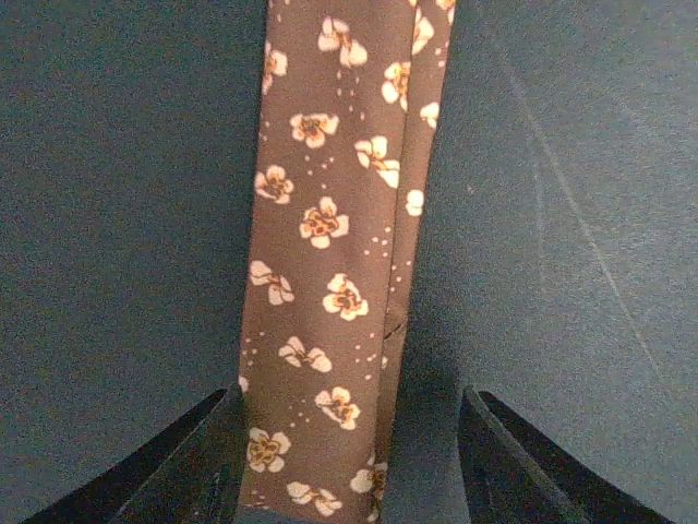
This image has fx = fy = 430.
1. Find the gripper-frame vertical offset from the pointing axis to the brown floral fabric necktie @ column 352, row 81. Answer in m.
0.067 up
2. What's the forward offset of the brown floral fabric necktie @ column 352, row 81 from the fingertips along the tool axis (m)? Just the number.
0.023
